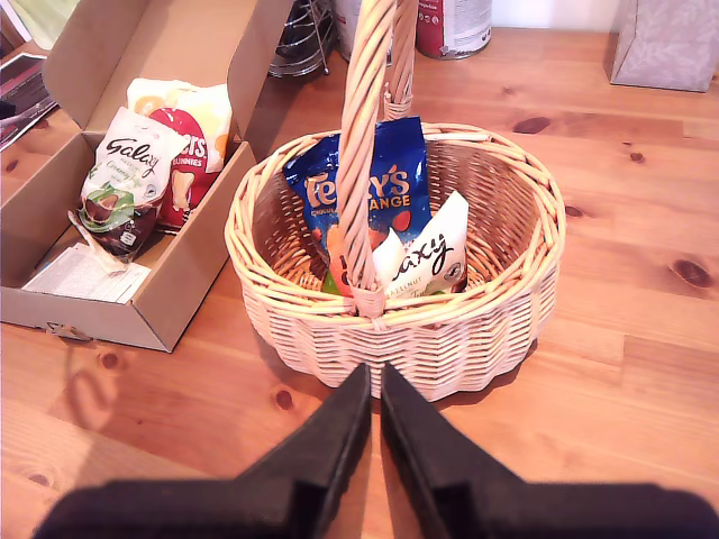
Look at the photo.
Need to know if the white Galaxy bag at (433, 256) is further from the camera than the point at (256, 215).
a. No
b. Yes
a.
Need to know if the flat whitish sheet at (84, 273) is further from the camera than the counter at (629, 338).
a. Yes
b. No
a.
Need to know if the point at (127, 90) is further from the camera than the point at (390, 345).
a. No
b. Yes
b.
